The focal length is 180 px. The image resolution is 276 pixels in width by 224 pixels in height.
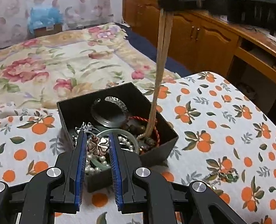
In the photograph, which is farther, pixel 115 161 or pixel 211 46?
pixel 211 46

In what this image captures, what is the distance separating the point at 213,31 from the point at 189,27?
245 millimetres

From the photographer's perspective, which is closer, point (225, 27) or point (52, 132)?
point (52, 132)

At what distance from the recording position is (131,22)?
6.769 feet

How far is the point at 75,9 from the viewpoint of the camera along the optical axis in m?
1.704

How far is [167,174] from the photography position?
0.257 m

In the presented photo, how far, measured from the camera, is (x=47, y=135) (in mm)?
268

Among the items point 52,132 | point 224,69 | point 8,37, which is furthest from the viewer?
point 8,37

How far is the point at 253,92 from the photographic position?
141.0 cm

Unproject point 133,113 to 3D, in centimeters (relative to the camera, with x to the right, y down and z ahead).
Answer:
(-0.8, 0.3, 32.1)

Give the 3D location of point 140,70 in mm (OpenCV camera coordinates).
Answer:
(16, -218, 962)

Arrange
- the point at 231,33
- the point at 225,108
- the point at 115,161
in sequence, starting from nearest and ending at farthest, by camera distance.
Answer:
the point at 115,161
the point at 225,108
the point at 231,33

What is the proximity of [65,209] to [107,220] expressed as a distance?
6.30 inches

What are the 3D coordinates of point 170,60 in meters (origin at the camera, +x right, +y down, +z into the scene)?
(0.208, -0.309, 1.091)

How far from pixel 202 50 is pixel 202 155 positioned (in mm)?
1329

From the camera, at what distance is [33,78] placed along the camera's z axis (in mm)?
805

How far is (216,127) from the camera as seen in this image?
33.8 cm

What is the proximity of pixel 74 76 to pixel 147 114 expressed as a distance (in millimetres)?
689

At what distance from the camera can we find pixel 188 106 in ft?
1.207

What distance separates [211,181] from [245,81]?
5.013 ft

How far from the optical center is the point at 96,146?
0.802ft

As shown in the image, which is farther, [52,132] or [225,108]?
[225,108]

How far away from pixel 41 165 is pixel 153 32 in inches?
72.61
